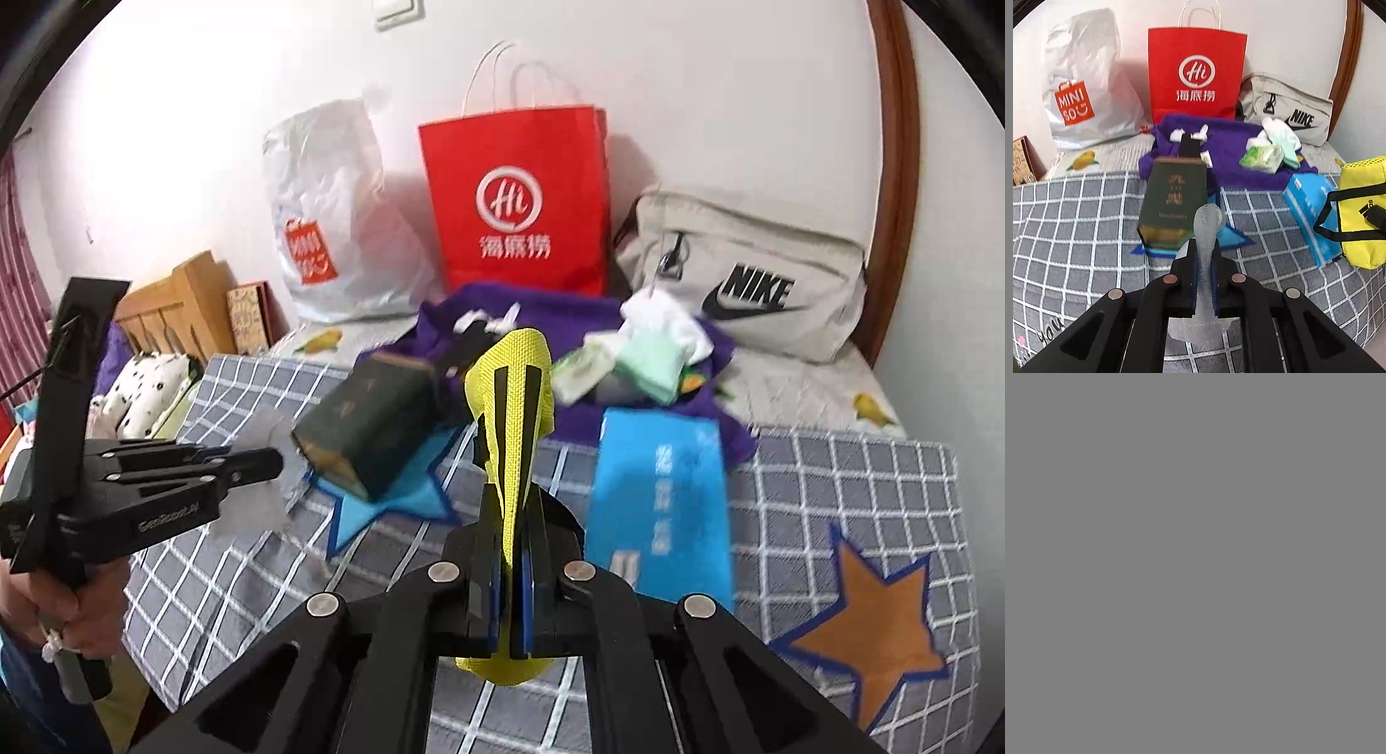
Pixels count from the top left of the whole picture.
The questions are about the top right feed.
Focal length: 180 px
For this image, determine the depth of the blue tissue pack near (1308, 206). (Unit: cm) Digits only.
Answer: 23.7
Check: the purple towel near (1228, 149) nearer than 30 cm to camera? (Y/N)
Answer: N
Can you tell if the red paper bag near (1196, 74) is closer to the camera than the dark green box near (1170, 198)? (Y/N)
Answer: N
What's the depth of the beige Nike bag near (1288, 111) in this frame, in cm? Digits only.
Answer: 42.1
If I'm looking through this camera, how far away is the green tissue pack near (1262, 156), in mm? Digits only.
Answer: 300
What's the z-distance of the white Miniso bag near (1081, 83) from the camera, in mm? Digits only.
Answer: 241
